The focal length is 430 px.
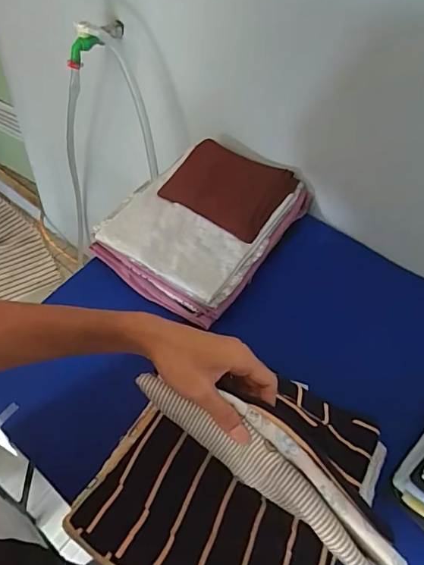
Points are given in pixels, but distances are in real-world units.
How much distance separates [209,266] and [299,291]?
0.273 meters

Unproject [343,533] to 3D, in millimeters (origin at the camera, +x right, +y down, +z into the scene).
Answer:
(106, 202, 366)

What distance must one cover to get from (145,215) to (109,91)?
23.52 inches

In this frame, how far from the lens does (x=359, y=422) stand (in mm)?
588

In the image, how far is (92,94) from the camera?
1.155 metres

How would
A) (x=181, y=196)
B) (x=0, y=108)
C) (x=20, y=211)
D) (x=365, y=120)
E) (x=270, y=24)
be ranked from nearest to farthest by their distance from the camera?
1. (x=181, y=196)
2. (x=270, y=24)
3. (x=365, y=120)
4. (x=0, y=108)
5. (x=20, y=211)

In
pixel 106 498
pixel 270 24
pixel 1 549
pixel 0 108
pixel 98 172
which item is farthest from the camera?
pixel 0 108

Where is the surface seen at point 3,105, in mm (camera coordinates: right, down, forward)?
(-783, -669, 1534)

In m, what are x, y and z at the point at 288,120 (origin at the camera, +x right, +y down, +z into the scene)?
(0.193, -0.412, 1.089)

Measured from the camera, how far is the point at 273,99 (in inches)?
40.69

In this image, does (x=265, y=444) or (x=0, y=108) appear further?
(x=0, y=108)

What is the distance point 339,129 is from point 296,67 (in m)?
0.215

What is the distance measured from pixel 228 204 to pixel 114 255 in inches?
9.02

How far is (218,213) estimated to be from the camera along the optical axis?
0.781m

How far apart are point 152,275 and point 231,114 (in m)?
0.596

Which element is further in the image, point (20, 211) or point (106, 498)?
point (20, 211)

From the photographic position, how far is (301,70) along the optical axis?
957 mm

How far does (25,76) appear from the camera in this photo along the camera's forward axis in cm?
135.5

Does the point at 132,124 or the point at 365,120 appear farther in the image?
the point at 132,124

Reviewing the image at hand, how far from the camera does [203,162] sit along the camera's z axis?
2.640 feet

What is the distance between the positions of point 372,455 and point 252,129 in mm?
845

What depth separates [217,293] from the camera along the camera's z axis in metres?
0.676

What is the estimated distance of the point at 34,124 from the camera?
1.525 metres
